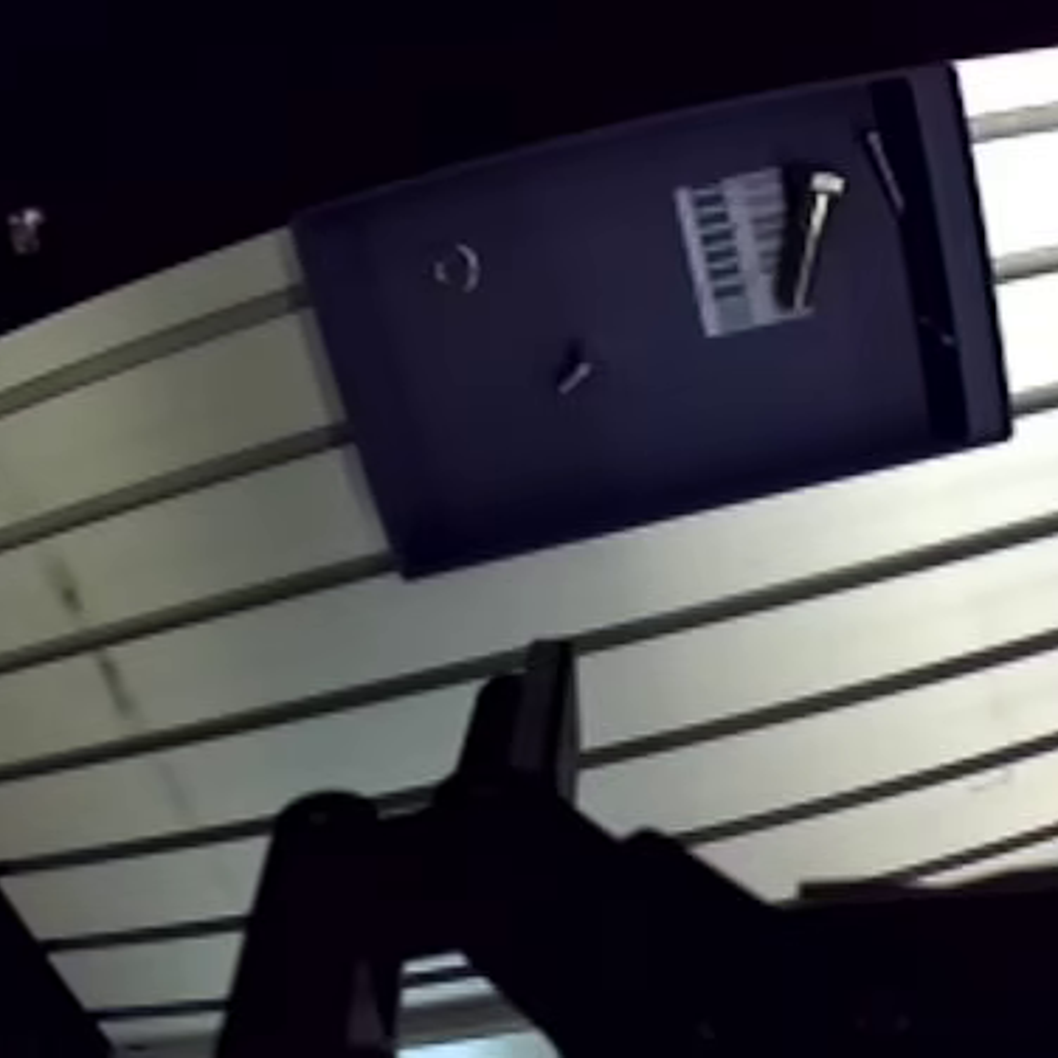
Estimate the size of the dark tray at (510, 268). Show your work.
Real size ≈ 20.7 cm
Edges: (343, 392), (981, 244)
Size in the image = √((981 - 343)² + (392 - 244)²) = 655 px
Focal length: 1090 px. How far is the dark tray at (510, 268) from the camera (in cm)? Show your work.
Depth = focal length · real size / size in the image = 1090 · 20.7 / 655 = 34.4 cm
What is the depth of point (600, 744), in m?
0.415
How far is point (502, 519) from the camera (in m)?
0.370
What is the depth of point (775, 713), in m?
0.421
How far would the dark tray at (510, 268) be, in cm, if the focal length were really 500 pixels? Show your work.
Depth = focal length · real size / size in the image = 500 · 20.7 / 655 = 15.8 cm
